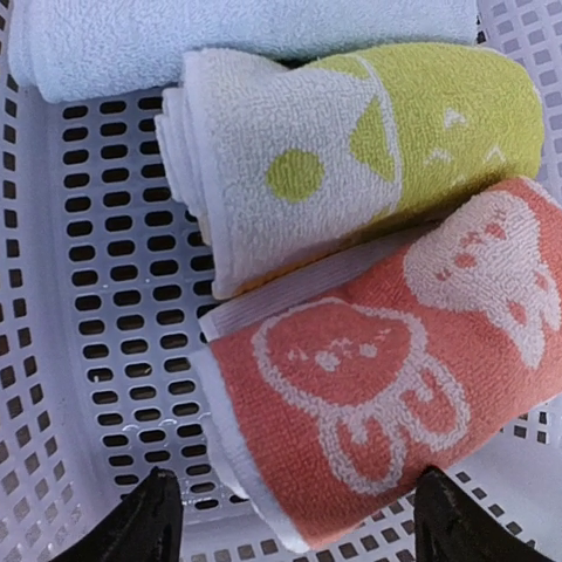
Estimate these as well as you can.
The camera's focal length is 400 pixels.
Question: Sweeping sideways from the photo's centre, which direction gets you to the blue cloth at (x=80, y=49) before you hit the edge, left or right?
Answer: Left.

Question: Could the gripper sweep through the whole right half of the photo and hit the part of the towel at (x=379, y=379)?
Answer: Yes.

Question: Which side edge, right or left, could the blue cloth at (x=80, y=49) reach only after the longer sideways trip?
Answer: Right.

